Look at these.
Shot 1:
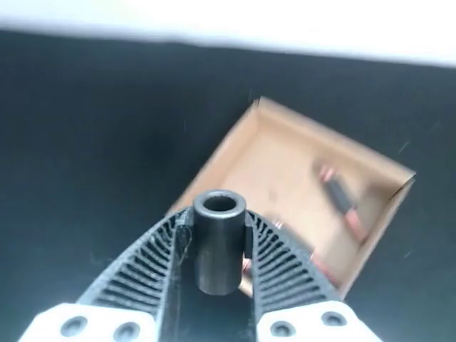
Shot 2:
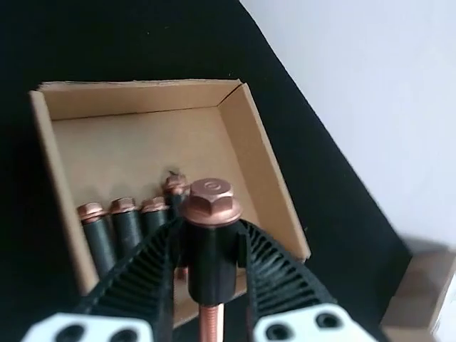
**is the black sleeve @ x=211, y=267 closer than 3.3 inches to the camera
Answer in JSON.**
{"value": false}

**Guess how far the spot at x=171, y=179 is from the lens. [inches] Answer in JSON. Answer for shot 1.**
{"value_in": 14.8}

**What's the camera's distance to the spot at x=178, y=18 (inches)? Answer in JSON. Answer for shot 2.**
{"value_in": 12.4}

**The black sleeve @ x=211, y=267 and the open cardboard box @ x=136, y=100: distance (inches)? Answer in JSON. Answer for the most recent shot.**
{"value_in": 6.5}

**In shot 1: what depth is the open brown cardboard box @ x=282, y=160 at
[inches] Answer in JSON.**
{"value_in": 14.2}

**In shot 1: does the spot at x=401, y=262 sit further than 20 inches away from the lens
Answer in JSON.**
{"value": false}

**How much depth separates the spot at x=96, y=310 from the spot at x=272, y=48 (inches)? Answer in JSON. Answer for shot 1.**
{"value_in": 13.5}

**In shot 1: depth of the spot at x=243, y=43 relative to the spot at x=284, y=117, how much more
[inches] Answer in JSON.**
{"value_in": 3.7}

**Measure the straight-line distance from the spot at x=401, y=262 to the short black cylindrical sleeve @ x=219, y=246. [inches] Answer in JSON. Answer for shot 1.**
{"value_in": 9.5}

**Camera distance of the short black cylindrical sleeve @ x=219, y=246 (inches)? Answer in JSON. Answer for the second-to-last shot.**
{"value_in": 4.8}

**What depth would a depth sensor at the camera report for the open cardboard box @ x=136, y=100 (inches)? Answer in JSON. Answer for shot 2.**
{"value_in": 9.5}

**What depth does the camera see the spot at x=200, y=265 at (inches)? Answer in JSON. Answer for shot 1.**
{"value_in": 5.0}

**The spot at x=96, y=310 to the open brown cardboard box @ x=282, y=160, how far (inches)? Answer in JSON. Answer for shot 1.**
{"value_in": 11.8}

